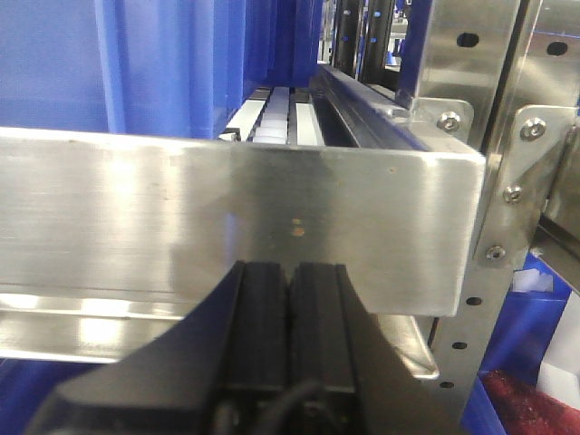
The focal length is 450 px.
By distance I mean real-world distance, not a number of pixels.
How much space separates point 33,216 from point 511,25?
0.895 feet

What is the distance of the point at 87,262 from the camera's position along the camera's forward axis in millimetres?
186

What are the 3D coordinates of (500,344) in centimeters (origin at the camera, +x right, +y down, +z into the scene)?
(41.6, 27.8, 85.0)

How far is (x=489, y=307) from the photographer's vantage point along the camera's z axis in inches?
14.83

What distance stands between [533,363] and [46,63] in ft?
2.99

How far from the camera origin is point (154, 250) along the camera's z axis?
0.626 ft

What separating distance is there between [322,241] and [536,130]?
0.655 feet

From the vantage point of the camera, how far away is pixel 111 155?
0.18 metres

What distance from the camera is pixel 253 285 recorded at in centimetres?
10.1

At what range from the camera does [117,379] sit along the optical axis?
2.49 inches

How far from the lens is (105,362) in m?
0.22

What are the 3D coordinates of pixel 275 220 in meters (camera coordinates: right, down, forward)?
(-0.001, 0.009, 0.182)

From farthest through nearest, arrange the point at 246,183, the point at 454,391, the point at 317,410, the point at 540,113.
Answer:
the point at 454,391 > the point at 540,113 > the point at 246,183 > the point at 317,410

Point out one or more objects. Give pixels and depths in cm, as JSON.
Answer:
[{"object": "steel shelf", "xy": [180, 217], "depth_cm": 18.2}]

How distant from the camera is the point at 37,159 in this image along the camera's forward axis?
18.8 cm

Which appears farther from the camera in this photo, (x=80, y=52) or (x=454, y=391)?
(x=454, y=391)

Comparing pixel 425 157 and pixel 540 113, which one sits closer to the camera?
pixel 425 157

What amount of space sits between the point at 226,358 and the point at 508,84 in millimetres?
276
